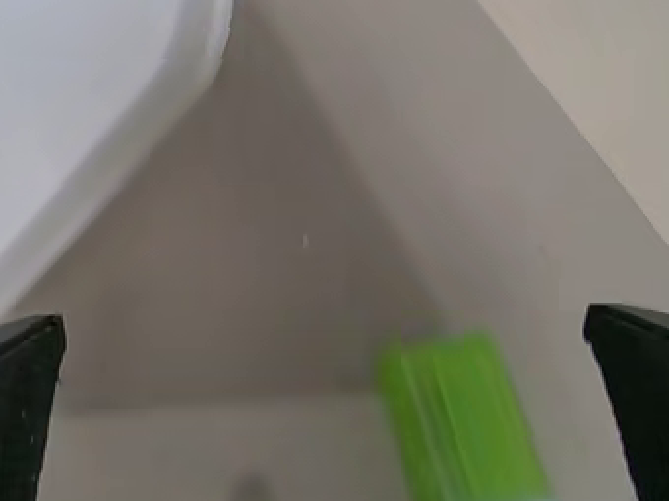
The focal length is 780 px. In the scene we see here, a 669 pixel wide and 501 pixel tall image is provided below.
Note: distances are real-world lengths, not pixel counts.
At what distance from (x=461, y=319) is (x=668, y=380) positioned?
0.096 metres

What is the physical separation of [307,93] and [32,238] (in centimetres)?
10.6

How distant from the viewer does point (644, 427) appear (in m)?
0.091

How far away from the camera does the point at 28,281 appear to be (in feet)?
0.422

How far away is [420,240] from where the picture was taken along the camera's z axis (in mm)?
192

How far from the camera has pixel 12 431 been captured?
7.9 cm

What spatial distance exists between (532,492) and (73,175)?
10.8 centimetres

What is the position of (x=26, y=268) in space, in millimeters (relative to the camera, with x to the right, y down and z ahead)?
(-51, 3, 125)

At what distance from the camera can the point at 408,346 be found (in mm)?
171

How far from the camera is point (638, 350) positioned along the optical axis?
9.4 cm

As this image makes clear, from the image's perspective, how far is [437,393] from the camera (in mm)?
164

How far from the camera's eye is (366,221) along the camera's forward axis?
19.1 centimetres

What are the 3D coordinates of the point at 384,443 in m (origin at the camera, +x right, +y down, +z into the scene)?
(0.010, 0.040, 0.161)

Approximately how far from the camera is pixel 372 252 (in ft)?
0.612

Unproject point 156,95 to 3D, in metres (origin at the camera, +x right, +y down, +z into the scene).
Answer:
(-0.023, -0.020, 0.099)
